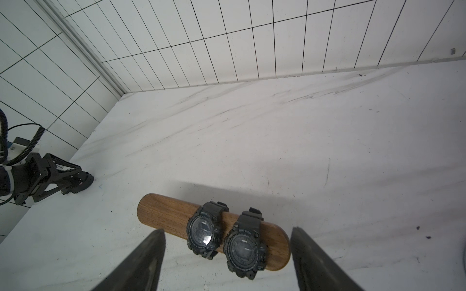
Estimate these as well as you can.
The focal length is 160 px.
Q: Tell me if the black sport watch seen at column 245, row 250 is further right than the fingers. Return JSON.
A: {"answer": true}
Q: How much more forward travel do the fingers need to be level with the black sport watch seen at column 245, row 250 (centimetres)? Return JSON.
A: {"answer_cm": 6}
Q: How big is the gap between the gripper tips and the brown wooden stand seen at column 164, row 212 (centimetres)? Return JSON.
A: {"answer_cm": 21}
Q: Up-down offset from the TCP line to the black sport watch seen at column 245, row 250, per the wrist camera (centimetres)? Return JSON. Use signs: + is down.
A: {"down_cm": 11}
